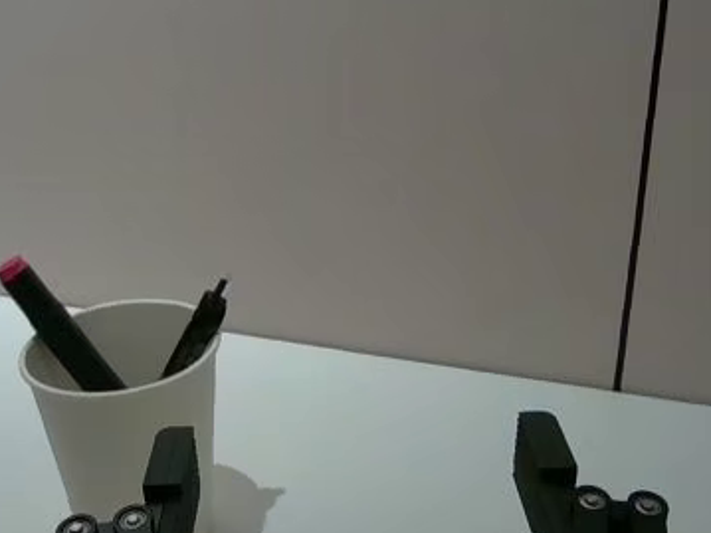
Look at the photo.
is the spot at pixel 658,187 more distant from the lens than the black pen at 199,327 Yep
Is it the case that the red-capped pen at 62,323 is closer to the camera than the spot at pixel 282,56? Yep
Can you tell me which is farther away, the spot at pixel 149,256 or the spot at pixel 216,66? spot at pixel 149,256
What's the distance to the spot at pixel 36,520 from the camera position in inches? 16.4
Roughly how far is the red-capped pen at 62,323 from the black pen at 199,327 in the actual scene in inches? 2.4
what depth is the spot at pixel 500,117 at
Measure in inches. 18.4
